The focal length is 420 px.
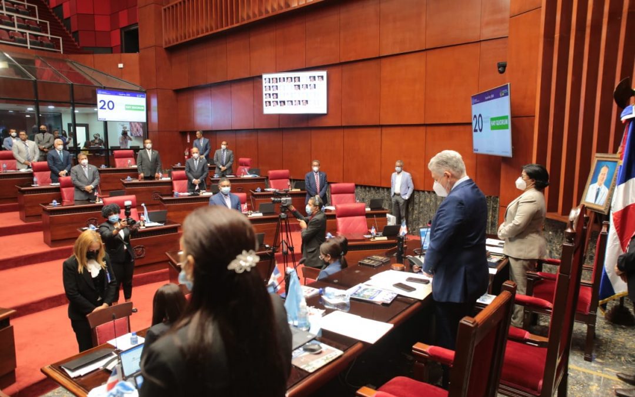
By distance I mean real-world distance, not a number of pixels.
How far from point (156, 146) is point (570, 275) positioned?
13445 mm

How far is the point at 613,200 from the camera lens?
3609 mm

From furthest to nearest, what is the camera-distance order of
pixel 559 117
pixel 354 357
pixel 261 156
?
pixel 261 156 → pixel 559 117 → pixel 354 357

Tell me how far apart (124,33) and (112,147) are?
631cm

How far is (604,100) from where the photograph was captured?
450cm

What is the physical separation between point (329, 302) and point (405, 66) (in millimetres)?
6606

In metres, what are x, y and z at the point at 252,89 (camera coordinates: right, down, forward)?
(-1.75, -2.95, 11.39)

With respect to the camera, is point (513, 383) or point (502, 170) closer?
point (513, 383)

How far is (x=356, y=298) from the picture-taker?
2686mm

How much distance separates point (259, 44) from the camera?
10930 mm

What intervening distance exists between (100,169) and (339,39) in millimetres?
6231

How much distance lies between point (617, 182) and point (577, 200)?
1.37 m

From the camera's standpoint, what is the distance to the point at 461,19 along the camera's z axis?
23.9 feet

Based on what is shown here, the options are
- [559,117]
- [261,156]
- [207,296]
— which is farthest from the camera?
[261,156]

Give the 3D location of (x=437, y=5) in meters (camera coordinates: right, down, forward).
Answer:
(2.17, -3.47, 7.61)

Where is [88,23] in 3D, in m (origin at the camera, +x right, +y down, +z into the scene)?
(-8.89, -6.80, 16.39)

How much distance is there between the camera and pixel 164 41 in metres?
13.4

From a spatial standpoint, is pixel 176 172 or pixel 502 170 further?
pixel 176 172

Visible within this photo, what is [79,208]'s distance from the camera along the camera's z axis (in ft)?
21.4

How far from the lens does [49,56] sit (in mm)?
13055

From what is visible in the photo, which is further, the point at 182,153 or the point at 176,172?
the point at 182,153

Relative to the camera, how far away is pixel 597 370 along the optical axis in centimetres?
313

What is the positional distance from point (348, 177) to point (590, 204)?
5.72m
